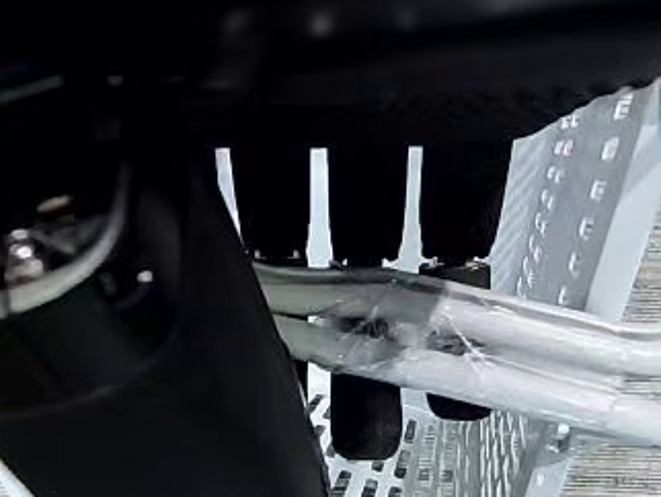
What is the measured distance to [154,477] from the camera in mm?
64

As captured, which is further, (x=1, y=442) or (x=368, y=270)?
(x=368, y=270)

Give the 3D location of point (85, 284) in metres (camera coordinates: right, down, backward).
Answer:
(-0.021, 0.003, -0.052)

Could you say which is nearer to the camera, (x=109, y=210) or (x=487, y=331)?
(x=109, y=210)

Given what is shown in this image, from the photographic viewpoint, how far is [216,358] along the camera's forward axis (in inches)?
2.47

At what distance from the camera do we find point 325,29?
0.054 m

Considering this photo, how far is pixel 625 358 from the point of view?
106 mm

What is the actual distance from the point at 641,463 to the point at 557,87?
56.5cm

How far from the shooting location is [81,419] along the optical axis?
0.056m

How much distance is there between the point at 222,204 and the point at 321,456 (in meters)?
0.040

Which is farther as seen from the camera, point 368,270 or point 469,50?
point 368,270

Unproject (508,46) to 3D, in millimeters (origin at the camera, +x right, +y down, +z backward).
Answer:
(16, -17, -58)

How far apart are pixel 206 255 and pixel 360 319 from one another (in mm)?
48

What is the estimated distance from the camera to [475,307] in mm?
105

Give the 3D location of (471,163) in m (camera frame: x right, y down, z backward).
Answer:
(0.022, -0.013, -0.101)

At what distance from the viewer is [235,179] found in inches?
4.32

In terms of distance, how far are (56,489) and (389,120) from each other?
0.175ft

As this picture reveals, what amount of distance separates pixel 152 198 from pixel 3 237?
0.043ft

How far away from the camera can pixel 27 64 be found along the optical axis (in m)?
0.054

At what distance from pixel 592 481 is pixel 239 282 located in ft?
1.807

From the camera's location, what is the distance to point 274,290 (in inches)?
4.29
